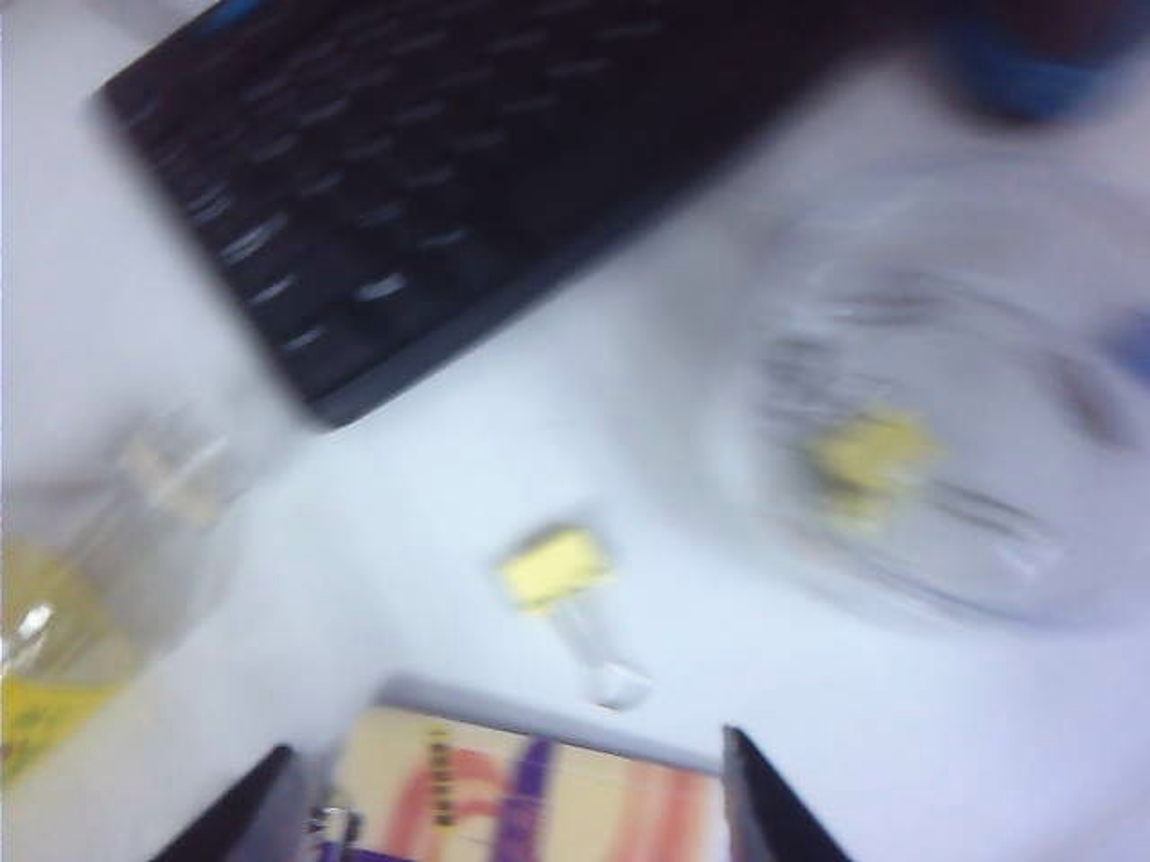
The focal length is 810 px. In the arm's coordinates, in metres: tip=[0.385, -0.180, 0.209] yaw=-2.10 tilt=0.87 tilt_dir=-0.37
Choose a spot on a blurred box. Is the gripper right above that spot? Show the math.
Blurred box: pixel (1061, 575)
Spot straight below the gripper: (644, 745)
Error right in the image ≈ 0.108 m
Error up in the image ≈ 0.045 m
Image right, in the arm's axes = (cos(yaw), sin(yaw)) = (cos(-2.10), sin(-2.10)) = (-0.505, -0.863)
Image up, in the arm's axes = (-sin(yaw), cos(yaw)) = (0.863, -0.505)
Move = error right · image right + error up · image up = 0.108 · (-0.505, -0.863) + 0.045 · (0.863, -0.505) = (-0.016, -0.116) m
Goal = tip + move = (0.385, -0.180) + (-0.016, -0.116) = (0.369, -0.296) m
Length of the move = √((-0.016)² + (-0.116)²) = 0.117 m
Lined up (within 0.02 m)? 0.117 ≥ 0.02, so no
